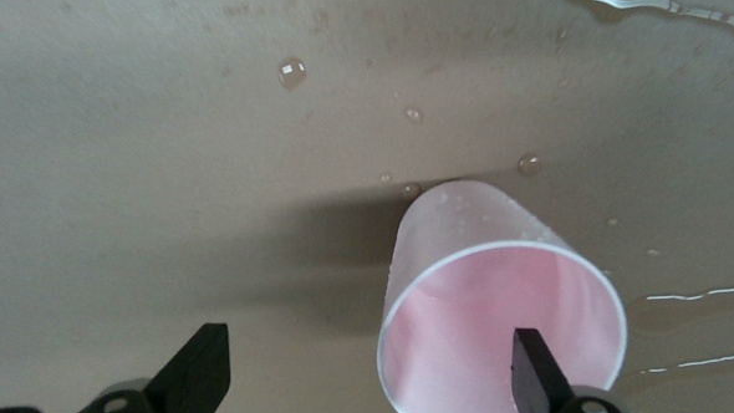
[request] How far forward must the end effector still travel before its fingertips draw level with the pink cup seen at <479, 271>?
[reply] 61 mm.
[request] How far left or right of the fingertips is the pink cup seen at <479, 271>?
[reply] Right by 46 mm.
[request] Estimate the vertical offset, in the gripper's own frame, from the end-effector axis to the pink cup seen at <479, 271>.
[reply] Up by 10 mm.
